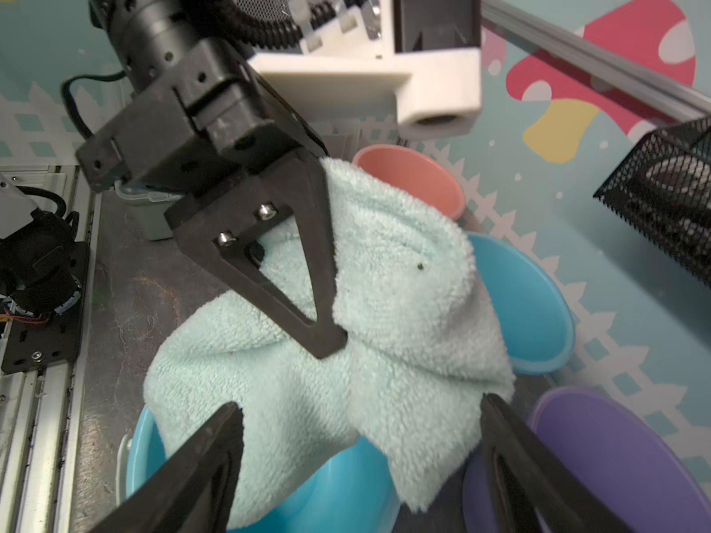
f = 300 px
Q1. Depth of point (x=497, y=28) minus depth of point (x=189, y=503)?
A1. My estimate is 56.7 centimetres.

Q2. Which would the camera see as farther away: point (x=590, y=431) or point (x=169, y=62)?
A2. Point (x=590, y=431) is the more distant one.

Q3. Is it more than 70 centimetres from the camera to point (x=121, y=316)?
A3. No

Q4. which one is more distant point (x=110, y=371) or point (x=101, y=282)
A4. Point (x=101, y=282) is the farther one.

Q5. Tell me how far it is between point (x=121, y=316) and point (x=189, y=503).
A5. 51.7 centimetres or so.

